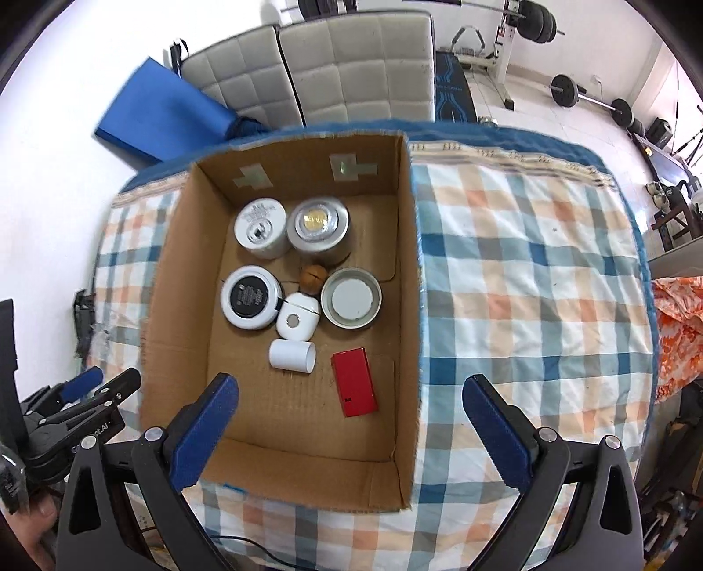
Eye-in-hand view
[request] Starting a slow upward pan at the bottom of the picture, which would a viewer see before the other: the white lid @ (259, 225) or the white cylinder @ (289, 355)?
[reply] the white cylinder
[request] Suppose you tipped the photo onto its side so its top edge faced right. Which of the white cylinder @ (289, 355) or the white lid would sit nearer the right edge?
[reply] the white lid
